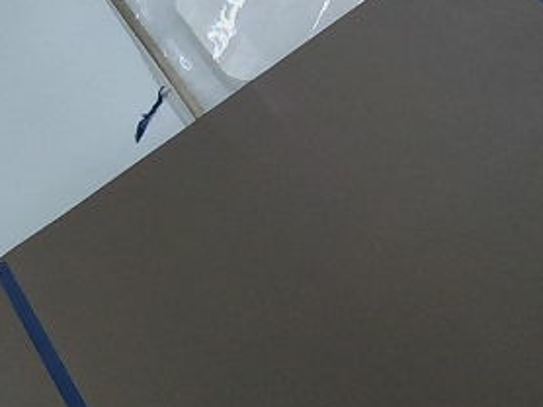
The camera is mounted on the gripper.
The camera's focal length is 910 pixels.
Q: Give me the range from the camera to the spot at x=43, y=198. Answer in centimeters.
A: 75 cm
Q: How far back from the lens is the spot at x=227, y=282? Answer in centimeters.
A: 56 cm
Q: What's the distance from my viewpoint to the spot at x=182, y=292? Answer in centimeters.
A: 57 cm
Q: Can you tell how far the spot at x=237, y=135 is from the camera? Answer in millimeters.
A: 614 mm
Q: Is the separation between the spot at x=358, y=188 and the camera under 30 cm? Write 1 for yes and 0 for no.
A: 0
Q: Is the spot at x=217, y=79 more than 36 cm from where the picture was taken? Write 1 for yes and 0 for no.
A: 1
